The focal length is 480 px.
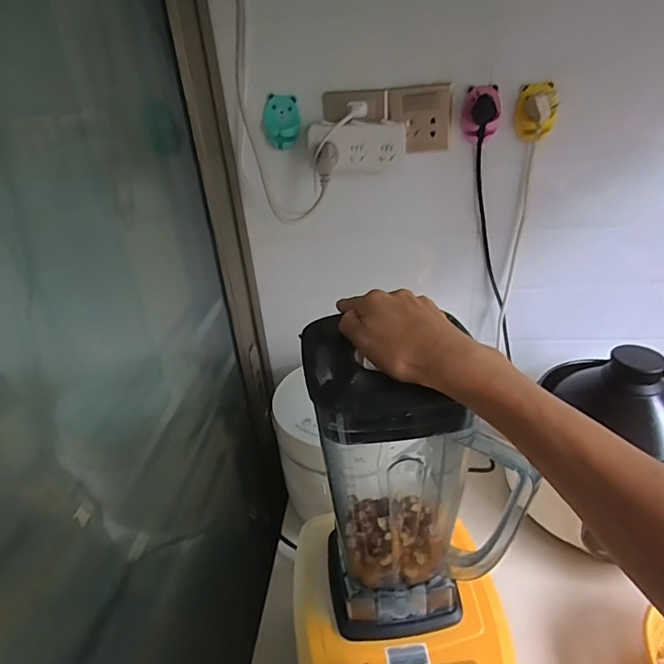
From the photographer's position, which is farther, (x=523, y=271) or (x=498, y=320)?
(x=523, y=271)

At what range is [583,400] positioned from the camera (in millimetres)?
677

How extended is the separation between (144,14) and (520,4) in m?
0.67

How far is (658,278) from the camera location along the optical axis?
87.7 centimetres

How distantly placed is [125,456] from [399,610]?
56.7 cm

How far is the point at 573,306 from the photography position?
3.289 feet

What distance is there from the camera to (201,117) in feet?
2.02

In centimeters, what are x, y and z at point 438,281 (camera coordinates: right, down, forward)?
(18.7, -8.8, 83.8)

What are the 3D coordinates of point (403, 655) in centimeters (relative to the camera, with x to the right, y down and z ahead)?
(6.6, 29.9, 44.0)

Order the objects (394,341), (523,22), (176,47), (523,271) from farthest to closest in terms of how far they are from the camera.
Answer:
(523,271) > (523,22) > (176,47) > (394,341)

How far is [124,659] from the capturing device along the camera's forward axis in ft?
1.90

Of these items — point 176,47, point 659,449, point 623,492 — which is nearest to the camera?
point 623,492

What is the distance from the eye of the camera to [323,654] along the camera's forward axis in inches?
17.52

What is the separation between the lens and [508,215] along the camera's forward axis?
720 mm

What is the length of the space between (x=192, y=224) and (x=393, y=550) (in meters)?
0.48

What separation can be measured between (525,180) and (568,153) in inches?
13.02

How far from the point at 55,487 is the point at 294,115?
661mm

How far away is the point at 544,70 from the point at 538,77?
15 mm

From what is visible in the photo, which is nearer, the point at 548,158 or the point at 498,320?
the point at 498,320

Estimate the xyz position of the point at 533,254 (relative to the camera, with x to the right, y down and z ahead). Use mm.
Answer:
(428, -163, 1009)

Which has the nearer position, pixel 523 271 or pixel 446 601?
pixel 446 601

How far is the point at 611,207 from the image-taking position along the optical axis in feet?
2.95

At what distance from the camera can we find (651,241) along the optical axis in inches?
34.07
